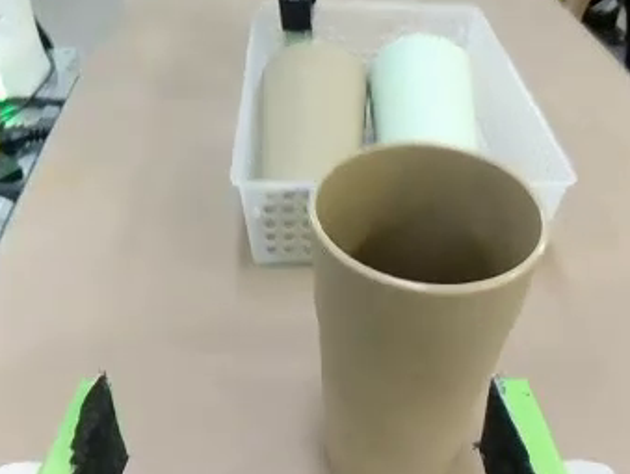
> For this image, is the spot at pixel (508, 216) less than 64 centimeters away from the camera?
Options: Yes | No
Yes
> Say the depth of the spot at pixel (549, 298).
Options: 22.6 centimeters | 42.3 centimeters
42.3 centimeters
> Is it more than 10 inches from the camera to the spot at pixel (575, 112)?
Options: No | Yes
Yes
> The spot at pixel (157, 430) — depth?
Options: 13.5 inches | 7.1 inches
13.5 inches
